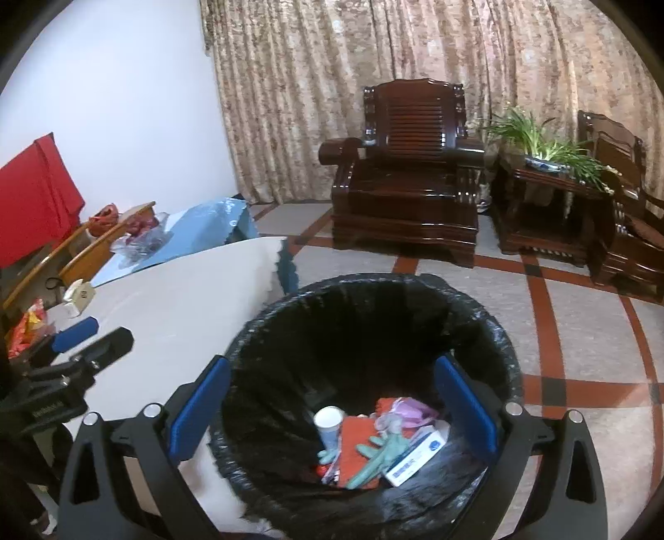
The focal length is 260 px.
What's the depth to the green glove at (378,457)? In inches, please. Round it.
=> Estimated at 12 in.
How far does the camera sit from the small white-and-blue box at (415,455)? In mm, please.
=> 303 mm or so.
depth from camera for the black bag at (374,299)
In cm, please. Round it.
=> The camera is 36 cm from the black bag at (374,299).
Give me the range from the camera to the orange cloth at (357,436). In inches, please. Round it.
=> Around 15 in.
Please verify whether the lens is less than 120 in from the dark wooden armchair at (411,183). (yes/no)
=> Yes.
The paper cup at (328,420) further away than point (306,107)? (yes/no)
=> No.
